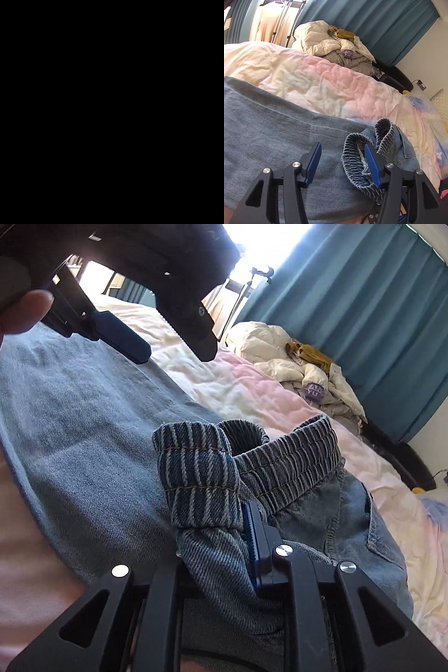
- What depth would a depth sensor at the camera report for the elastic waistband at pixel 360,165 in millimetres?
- I'd estimate 169 millimeters.
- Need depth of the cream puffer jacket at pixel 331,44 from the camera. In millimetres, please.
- Roughly 794 millimeters.
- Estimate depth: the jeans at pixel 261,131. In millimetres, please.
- 149 millimeters, roughly.
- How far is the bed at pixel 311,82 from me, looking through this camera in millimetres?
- Around 313 millimeters.
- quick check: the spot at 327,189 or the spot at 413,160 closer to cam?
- Closer: the spot at 327,189
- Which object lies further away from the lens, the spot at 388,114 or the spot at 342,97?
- The spot at 388,114 lies farther out.
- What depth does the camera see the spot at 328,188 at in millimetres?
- About 147 millimeters from the camera.
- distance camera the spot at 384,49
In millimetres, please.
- 1352 millimeters or so.
